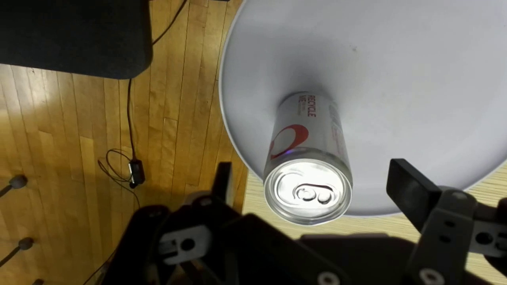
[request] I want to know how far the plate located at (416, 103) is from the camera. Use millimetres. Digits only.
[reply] 248
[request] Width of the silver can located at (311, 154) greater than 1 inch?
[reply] Yes.
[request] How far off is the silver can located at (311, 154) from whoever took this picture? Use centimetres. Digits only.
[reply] 17.6
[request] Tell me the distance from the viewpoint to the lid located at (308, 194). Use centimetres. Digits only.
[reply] 18.1
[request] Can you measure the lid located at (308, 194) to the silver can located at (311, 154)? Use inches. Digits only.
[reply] 1.0
